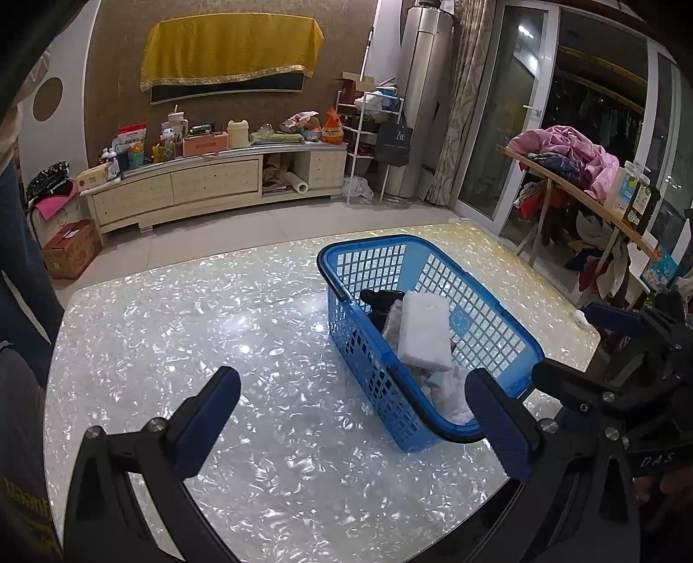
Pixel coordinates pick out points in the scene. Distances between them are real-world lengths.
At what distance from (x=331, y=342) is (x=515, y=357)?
0.819 feet

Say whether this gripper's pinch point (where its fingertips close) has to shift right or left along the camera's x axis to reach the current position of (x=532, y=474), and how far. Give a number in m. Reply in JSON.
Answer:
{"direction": "right", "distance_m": 0.051}

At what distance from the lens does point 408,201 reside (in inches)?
80.56

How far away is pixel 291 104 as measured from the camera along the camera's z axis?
4.851 feet

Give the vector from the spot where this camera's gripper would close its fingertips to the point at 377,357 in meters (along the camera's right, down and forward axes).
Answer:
(0.023, 0.022, 0.088)

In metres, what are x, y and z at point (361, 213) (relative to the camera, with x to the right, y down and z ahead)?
(0.075, -0.511, 1.741)

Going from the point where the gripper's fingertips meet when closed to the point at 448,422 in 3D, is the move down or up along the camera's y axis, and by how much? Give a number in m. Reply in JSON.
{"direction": "down", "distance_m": 0.062}

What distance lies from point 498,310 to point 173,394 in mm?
419

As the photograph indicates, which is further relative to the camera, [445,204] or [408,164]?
[445,204]

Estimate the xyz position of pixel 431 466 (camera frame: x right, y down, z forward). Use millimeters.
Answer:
(94, 207, 251)

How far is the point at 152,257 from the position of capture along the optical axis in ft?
3.535

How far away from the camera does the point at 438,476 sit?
0.792ft

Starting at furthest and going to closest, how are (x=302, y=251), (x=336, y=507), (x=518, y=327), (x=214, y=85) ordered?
(x=214, y=85), (x=302, y=251), (x=518, y=327), (x=336, y=507)

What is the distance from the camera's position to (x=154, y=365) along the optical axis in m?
0.285

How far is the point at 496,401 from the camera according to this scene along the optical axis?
0.076m

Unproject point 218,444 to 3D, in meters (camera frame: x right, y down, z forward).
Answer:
(-0.149, 0.174, 0.235)

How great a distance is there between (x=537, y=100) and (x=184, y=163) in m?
2.277

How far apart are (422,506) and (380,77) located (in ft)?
7.650

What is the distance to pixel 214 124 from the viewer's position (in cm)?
130.6

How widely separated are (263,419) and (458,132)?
2173 millimetres

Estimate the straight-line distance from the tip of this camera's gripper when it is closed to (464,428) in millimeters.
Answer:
111

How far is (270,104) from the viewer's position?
1.408 m

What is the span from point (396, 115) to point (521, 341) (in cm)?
179.2

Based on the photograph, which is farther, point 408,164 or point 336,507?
point 408,164

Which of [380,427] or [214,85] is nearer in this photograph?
[380,427]

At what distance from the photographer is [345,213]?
1.698 metres

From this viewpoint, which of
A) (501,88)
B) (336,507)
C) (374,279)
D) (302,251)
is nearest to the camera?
(336,507)
